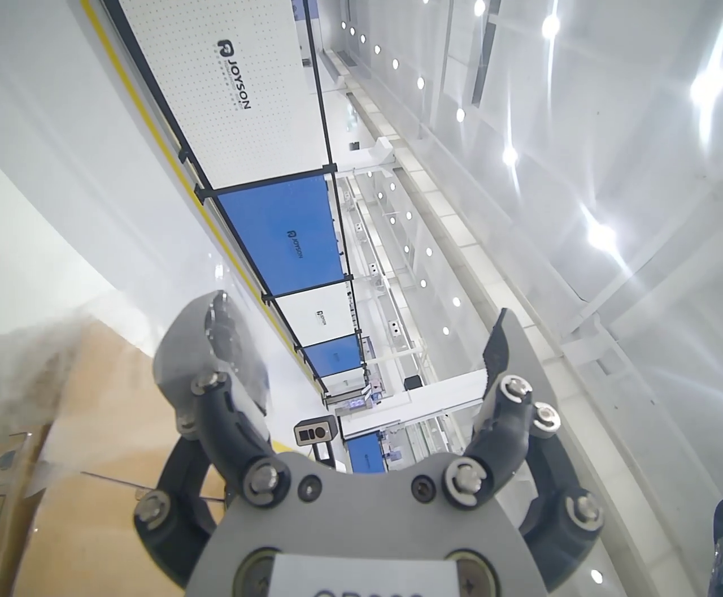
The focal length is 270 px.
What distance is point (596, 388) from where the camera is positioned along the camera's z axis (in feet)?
13.686

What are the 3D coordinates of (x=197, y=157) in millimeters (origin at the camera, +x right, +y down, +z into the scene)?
(-1287, -1066, 1968)

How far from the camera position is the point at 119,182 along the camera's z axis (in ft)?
4.276

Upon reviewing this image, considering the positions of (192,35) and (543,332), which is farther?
(543,332)

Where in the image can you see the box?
[85,510]

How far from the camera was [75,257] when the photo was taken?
0.372m

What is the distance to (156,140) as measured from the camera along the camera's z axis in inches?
67.01

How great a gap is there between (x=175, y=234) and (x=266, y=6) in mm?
1486

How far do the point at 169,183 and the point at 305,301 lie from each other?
2020 mm

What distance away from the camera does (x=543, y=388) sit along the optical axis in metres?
0.082

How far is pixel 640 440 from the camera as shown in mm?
3591

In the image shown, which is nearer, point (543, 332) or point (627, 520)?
point (627, 520)

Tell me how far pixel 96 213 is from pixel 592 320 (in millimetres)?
5595

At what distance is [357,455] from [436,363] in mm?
2792

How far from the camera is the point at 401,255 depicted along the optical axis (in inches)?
302.95

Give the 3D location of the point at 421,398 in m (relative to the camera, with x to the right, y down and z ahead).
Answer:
(1.159, 2.172, 5.837)

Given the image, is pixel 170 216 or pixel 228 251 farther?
pixel 228 251

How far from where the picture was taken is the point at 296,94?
1842 millimetres
